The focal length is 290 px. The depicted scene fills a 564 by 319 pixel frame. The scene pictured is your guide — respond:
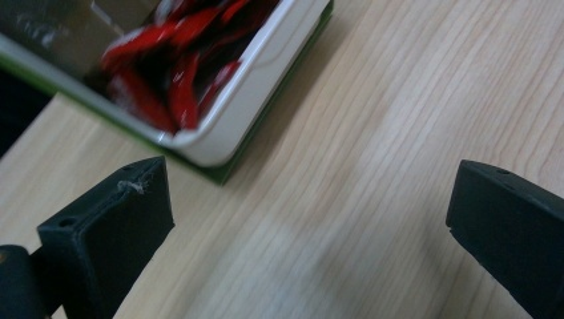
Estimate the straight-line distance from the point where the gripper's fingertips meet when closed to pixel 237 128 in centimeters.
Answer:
3.5

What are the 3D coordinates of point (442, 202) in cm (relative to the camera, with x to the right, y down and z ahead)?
(6.5, 1.7, 11.6)

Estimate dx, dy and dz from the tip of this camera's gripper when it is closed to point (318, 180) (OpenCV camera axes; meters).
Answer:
(0.009, 0.003, 0.032)

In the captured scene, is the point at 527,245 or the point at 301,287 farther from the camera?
the point at 301,287

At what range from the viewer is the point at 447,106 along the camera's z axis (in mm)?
132

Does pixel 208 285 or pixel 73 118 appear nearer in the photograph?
pixel 208 285

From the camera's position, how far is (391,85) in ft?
0.49

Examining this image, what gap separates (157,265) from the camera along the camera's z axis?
16.9 centimetres

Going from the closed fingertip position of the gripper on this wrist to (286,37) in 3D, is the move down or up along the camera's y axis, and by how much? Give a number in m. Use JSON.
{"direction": "up", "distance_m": 0.058}

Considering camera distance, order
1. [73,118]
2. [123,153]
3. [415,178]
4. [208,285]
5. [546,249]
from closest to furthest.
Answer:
[546,249] < [415,178] < [208,285] < [123,153] < [73,118]

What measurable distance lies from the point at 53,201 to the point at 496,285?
0.32 m

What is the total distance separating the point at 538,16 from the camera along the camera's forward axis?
13.1 centimetres

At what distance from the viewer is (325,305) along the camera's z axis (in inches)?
4.68

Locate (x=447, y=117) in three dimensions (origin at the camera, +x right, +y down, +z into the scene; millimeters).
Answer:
(75, -19, 130)

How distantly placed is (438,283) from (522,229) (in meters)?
0.05

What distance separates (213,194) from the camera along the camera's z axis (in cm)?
17.3

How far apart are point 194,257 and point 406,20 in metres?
0.18

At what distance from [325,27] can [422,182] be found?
125 millimetres

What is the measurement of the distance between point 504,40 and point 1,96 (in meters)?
0.86

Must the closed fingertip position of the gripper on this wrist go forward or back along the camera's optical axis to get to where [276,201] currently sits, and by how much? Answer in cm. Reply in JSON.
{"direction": "forward", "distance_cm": 3.8}

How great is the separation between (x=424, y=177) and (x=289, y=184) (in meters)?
0.07

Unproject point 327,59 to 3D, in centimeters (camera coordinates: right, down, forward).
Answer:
(2.8, -6.3, 18.0)

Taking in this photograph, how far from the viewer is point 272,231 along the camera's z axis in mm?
144

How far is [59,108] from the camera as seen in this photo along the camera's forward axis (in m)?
0.34

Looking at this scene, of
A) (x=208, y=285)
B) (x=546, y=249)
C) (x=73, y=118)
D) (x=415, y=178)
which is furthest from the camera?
(x=73, y=118)

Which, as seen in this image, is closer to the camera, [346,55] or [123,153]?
[346,55]

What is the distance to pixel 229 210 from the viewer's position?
0.16 metres
